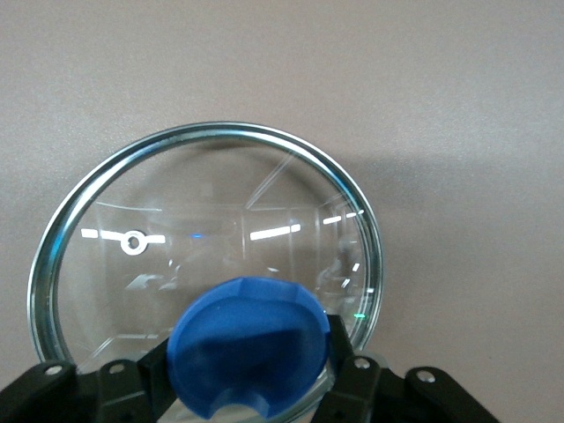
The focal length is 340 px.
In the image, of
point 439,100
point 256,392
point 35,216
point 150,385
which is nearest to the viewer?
point 150,385

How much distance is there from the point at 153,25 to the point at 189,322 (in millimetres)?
154

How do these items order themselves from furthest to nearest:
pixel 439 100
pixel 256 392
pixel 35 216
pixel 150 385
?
pixel 439 100
pixel 35 216
pixel 256 392
pixel 150 385

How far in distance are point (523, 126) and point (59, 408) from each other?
0.270 metres

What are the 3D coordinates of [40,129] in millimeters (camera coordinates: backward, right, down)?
(-178, -128, -45)

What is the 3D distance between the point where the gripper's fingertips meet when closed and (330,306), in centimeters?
5.9

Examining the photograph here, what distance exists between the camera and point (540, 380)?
0.800 ft

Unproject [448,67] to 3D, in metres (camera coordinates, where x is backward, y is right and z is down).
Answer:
(-0.204, 0.099, -0.089)

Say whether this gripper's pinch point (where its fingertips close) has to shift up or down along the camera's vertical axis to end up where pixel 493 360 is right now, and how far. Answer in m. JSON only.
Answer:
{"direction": "down", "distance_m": 0.039}

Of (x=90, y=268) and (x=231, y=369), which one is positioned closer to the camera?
(x=231, y=369)

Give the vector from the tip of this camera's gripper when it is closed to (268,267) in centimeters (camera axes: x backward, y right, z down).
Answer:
(-3.8, 0.1, -3.1)

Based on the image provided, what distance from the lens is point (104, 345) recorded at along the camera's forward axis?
19.5 cm

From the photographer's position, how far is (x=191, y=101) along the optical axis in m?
0.187

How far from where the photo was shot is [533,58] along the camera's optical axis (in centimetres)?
21.0

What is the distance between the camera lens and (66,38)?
0.571 feet

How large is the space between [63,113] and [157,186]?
6.1 cm

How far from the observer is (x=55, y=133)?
0.589 ft

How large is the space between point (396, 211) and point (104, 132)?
0.174 m

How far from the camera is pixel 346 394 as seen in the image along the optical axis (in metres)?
0.094

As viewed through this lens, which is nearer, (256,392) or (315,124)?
(256,392)

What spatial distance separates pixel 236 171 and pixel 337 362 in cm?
11.3

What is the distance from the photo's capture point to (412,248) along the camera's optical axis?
21.7 centimetres

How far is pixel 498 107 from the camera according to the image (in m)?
0.211

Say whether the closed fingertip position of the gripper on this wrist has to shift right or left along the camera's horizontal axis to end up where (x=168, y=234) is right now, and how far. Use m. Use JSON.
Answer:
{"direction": "left", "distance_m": 0.054}

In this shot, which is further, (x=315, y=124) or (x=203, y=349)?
(x=315, y=124)

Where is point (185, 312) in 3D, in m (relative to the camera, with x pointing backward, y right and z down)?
(-0.122, -0.036, 0.035)

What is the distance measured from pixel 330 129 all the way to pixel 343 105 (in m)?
0.016
